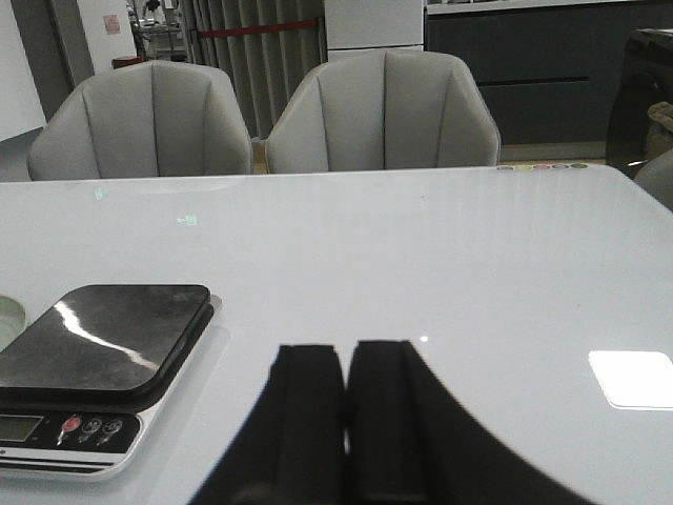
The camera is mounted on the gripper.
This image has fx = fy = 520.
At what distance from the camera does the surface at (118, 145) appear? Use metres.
around 1.201 metres
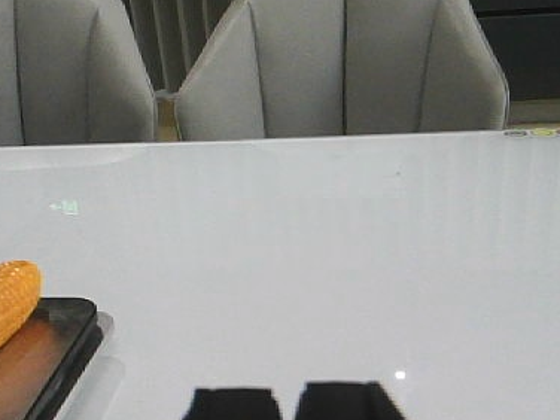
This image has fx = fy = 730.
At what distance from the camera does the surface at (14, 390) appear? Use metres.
around 0.384 metres
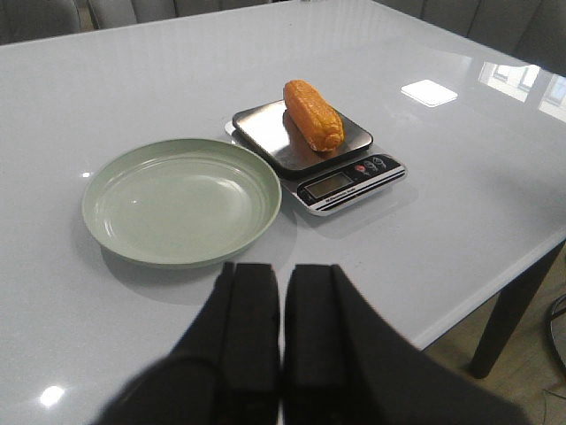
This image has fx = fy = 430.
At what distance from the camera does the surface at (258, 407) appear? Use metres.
around 0.074 metres
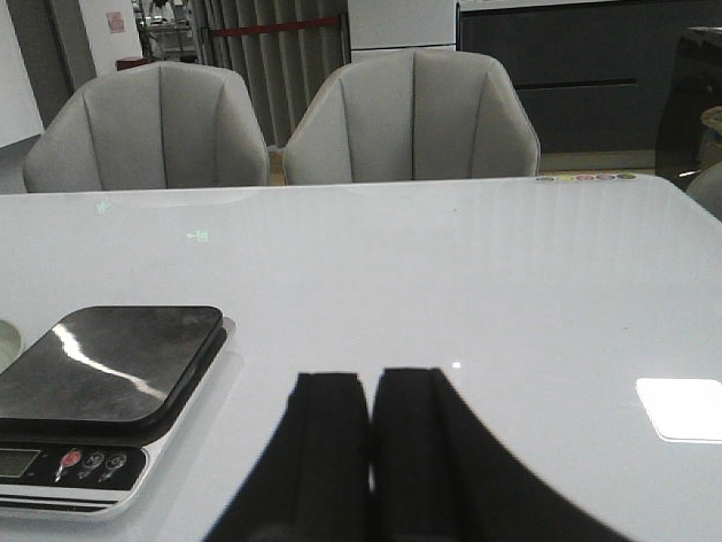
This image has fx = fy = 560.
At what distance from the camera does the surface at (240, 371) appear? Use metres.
around 0.458 metres
